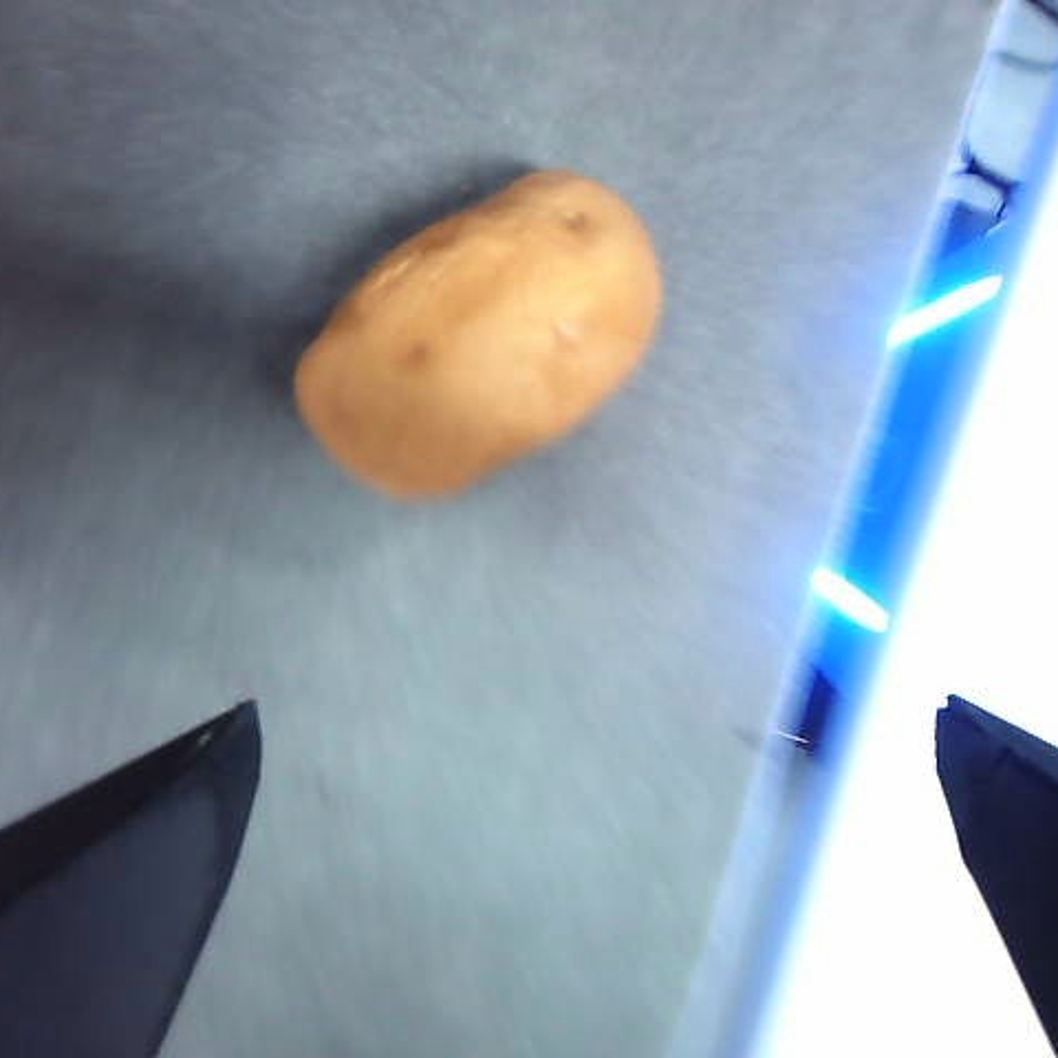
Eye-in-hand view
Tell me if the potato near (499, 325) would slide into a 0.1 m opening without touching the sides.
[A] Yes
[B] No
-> A
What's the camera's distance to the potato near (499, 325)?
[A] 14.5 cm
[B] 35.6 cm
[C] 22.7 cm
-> C
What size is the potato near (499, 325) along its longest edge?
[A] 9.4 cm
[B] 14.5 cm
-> A
